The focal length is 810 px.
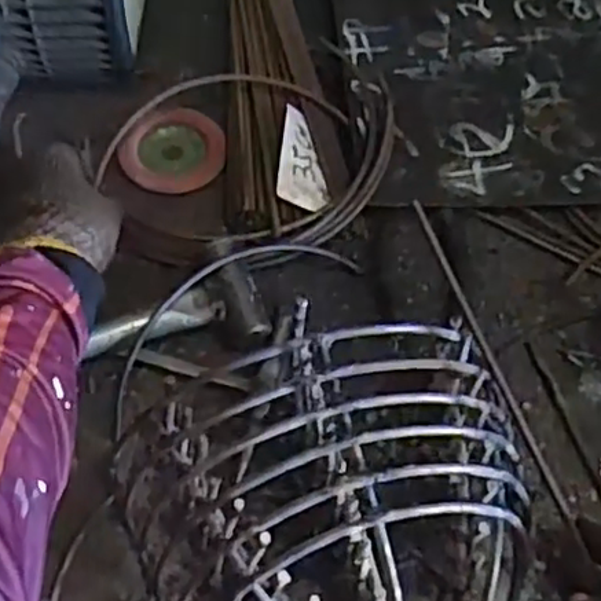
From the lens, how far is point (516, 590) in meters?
0.49

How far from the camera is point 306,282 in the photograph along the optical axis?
0.58m

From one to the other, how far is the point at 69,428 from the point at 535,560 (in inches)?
11.42

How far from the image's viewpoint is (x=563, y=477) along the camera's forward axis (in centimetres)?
53.0

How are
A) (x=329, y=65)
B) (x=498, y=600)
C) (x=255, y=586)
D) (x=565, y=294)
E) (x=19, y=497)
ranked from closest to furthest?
(x=19, y=497)
(x=255, y=586)
(x=498, y=600)
(x=565, y=294)
(x=329, y=65)

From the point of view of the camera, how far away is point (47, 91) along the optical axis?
25.30 inches

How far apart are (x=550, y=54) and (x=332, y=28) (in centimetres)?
18.1

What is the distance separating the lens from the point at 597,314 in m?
0.60

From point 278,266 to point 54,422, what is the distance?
0.823 ft

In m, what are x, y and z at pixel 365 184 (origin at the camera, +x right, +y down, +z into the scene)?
(0.046, -0.084, 0.599)

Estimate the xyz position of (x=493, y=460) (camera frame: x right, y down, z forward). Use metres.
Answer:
(0.103, 0.087, 0.455)

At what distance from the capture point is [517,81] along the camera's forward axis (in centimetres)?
67.5

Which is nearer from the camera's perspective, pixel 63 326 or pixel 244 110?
pixel 63 326

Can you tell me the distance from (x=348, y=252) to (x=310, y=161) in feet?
0.24

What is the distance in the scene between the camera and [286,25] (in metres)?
0.66

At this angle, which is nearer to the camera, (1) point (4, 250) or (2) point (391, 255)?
(1) point (4, 250)

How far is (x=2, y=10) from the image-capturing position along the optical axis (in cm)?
56.1

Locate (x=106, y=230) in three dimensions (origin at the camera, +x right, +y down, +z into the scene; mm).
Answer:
(-122, -44, 499)

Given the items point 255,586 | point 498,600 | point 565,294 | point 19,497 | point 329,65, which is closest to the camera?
point 19,497

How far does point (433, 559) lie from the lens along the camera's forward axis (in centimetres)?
48.8

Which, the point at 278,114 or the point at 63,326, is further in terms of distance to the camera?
the point at 278,114

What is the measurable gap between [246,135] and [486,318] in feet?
0.72

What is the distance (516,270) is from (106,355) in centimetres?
29.8
